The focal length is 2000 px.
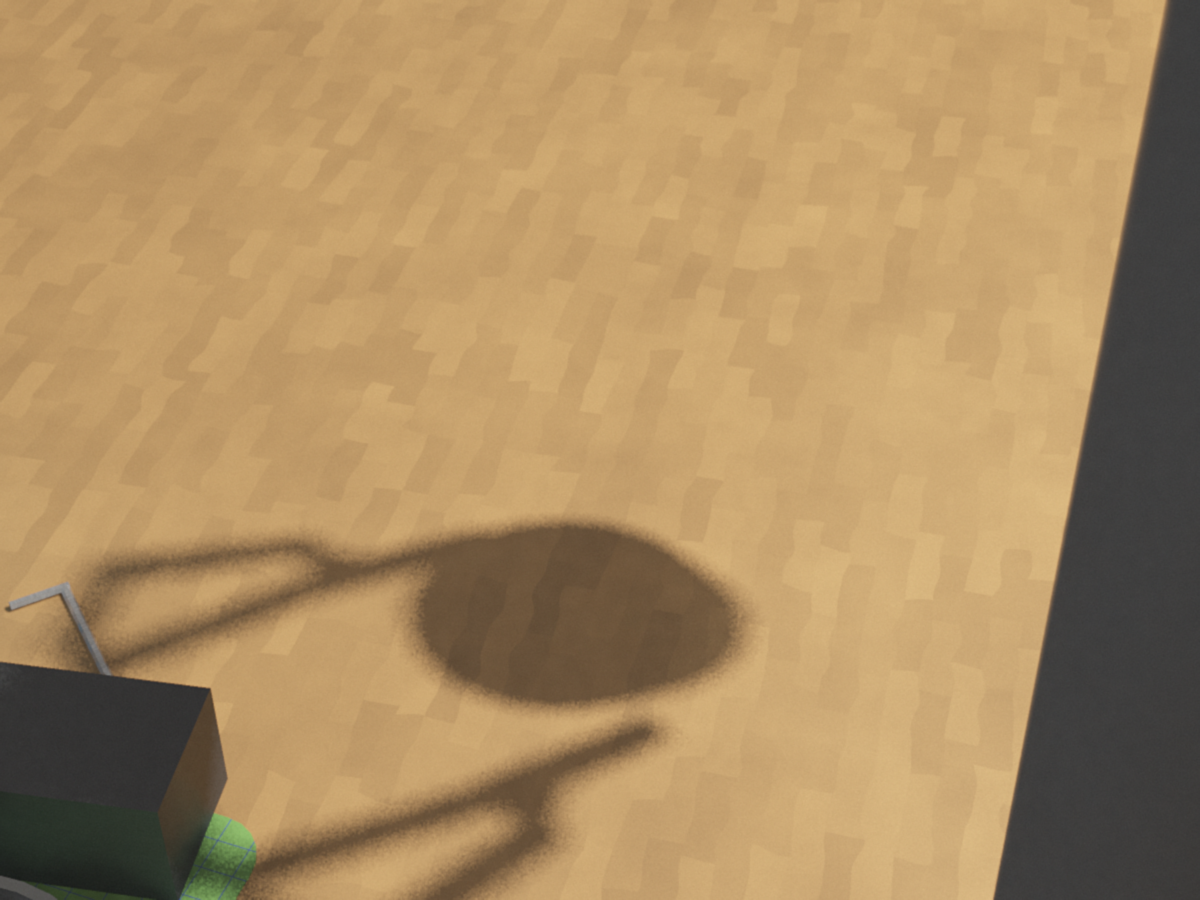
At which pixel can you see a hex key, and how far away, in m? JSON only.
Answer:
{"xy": [76, 615], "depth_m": 0.677}

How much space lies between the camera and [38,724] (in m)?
0.588

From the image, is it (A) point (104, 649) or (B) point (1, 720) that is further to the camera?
(A) point (104, 649)

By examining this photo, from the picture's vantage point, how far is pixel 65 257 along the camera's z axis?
0.843m

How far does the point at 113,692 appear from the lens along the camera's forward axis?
1.960ft

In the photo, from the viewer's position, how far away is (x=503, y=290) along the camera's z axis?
0.824 metres

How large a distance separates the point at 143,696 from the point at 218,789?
0.137 feet

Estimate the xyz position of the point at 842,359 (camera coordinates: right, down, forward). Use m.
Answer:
(0.095, -0.036, 0.788)

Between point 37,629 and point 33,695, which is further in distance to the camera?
point 37,629

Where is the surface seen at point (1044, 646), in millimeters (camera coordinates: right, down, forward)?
(49, 21, 219)

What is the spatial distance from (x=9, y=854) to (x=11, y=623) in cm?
11.2

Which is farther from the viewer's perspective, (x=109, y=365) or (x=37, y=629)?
(x=109, y=365)

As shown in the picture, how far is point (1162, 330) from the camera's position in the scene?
6.52 inches

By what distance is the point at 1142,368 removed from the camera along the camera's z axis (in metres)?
0.171

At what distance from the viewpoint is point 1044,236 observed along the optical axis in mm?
852

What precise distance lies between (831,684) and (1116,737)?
1.498ft

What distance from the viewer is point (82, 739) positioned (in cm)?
58.3

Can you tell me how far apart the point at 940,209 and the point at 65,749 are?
459 mm
